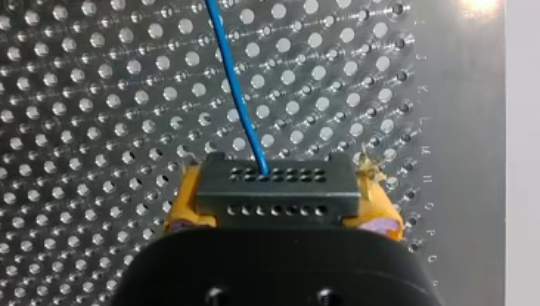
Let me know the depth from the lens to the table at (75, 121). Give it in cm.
31.3 cm or so.
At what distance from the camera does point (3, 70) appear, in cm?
Roughly 30.5 cm.
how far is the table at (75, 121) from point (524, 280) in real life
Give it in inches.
Around 13.6 in, point to point.
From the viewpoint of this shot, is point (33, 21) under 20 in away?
yes
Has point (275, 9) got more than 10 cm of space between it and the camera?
yes
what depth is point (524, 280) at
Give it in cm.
I'd estimate 32.6 cm.
